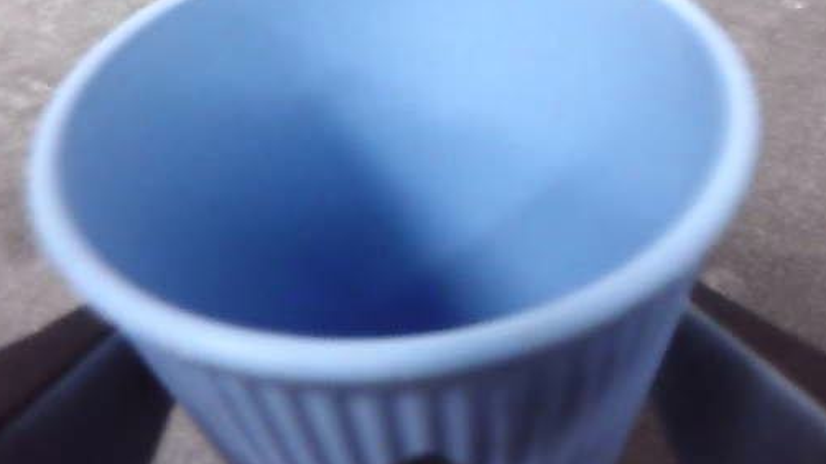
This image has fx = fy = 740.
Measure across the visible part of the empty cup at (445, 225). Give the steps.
Real size ~ 7.1 cm
Edge pixels: (33, 225), (724, 225)
Apparent size = 724 - 33 = 691 px
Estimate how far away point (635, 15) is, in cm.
10.1
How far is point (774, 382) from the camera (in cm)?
8.9
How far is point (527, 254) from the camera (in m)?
0.13
